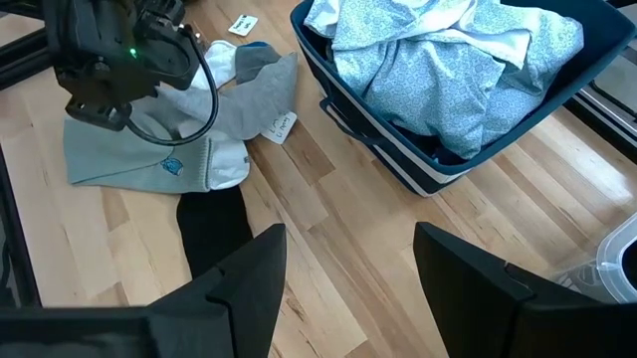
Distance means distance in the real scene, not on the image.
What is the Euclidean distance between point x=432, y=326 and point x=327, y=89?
0.308 meters.
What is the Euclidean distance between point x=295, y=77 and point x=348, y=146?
0.143 meters.
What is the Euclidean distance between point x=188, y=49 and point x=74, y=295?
0.341 meters.
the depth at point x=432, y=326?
0.360 meters.
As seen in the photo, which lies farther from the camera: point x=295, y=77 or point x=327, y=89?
Point x=295, y=77.
